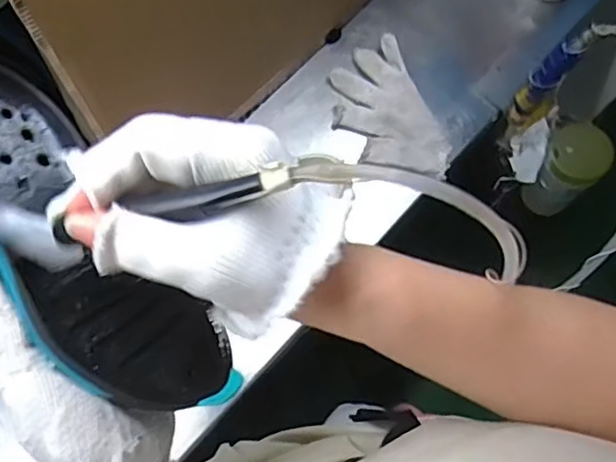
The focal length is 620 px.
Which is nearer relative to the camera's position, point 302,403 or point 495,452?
point 495,452

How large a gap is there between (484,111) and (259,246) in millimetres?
580

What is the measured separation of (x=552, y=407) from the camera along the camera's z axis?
0.29 metres

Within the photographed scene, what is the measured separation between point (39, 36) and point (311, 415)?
0.59 metres

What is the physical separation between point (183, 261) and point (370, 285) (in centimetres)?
8.2

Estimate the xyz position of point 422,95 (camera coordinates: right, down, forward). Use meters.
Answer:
(0.141, -0.167, 0.768)

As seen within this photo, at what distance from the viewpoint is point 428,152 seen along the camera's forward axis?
0.69 metres

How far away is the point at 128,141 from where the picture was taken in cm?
25.0

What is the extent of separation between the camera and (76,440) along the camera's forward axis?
0.942 ft

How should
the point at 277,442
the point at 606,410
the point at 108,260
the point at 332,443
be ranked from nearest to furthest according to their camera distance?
the point at 108,260 < the point at 606,410 < the point at 332,443 < the point at 277,442

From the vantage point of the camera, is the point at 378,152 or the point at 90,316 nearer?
the point at 90,316

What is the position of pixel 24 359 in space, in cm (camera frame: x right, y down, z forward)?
(-13.3, 6.1, 28.7)

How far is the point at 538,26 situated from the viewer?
834 millimetres

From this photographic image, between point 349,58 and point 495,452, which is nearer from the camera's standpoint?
point 495,452

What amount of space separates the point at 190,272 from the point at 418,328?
0.10 meters

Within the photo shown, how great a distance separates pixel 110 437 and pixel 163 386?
0.117 ft

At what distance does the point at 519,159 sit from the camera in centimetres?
81.0

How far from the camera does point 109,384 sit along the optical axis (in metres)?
0.30

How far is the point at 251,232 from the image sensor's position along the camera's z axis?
24.9cm

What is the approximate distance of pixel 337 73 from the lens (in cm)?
75.4

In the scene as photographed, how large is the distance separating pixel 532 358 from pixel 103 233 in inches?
8.00

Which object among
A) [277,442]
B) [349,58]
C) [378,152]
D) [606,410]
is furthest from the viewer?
[349,58]

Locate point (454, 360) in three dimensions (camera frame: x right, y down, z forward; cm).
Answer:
(6.8, 6.1, 28.9)
